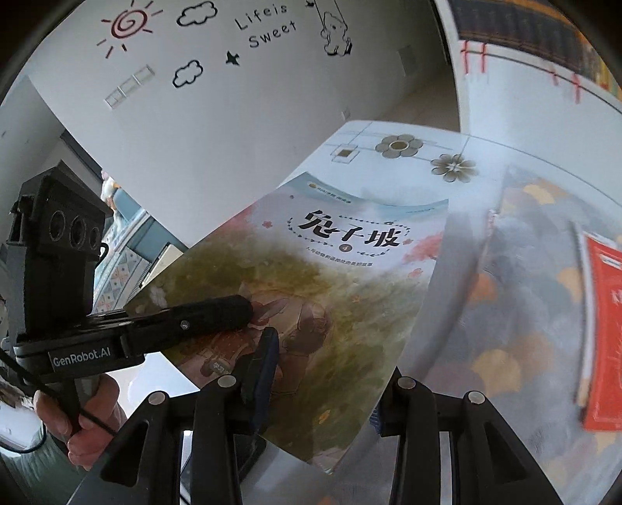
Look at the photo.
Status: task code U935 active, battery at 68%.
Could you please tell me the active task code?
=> The active task code is U935.
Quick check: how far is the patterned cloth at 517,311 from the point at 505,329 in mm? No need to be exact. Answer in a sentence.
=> The point at 505,329 lies at a distance from the patterned cloth at 517,311 of about 23 mm.
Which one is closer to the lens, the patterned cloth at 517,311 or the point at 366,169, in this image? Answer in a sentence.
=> Of the patterned cloth at 517,311 and the point at 366,169, nearest the camera position is the patterned cloth at 517,311.
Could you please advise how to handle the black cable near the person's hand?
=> Avoid pulling or snagging it.
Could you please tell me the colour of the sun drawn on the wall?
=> Red.
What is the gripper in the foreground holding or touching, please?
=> It is holding a thin illustrated book with Chinese characters on its cover.
